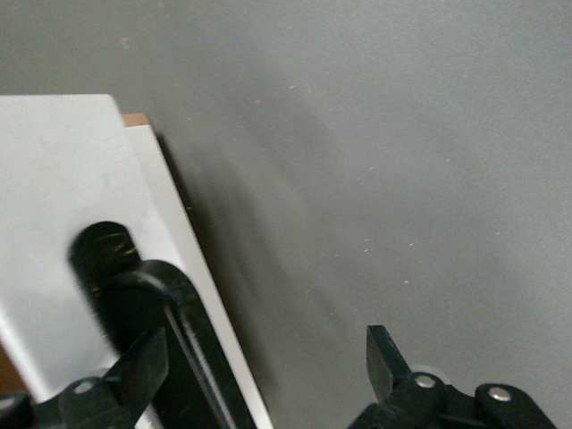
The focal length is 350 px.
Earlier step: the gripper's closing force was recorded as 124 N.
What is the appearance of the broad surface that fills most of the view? Plain grey with small light specks
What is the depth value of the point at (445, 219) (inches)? About 9.8 inches.
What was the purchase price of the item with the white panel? The photo cannot tell
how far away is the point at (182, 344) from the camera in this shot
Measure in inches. That's 5.7 inches.
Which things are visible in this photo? Black gripper fingers, a white panel, a black rounded part and a grey surface
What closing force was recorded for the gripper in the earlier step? The recorded closing force was 124 N.
